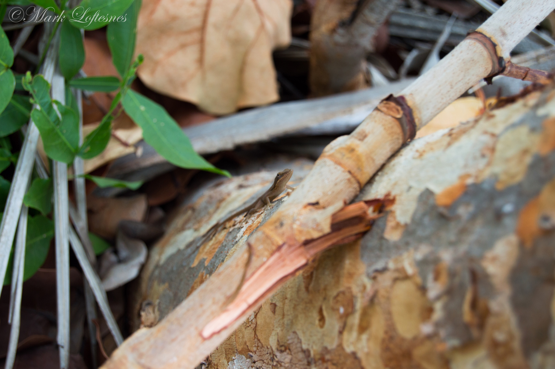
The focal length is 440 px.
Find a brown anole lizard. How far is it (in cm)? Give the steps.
Location: (259, 200)
Endpoints: (201, 242), (292, 175)
Size in pixels = √((292 - 201)² + (242 - 175)²) = 113 px
Actual size ≈ 8.0 cm
Distance = focal length × actual size / size in pixels = 440 × 8.0 / 113 = 31.2 cm
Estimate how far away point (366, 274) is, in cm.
20.7
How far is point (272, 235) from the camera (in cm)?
20.4
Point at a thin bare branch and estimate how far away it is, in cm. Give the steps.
Location: (95, 285)
Endpoints: (69, 228), (120, 344)
Size in pixels = √((120 - 69)² + (344 - 228)²) = 127 px
Actual size ≈ 10.9 cm
Distance = focal length × actual size / size in pixels = 440 × 10.9 / 127 = 37.8 cm
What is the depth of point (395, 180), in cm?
21.6
